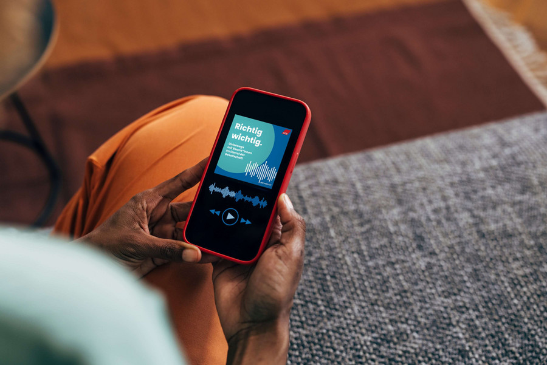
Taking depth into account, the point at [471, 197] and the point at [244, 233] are ten inches apart.
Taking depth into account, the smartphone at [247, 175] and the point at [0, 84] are eleven inches apart.
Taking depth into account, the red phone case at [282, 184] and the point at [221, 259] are three inches apart.
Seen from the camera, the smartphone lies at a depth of nineteen inches.
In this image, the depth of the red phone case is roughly eighteen inches.
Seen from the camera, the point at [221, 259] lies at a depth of eighteen inches.
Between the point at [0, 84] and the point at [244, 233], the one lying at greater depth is the point at [0, 84].
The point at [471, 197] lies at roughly twenty-two inches from the camera.
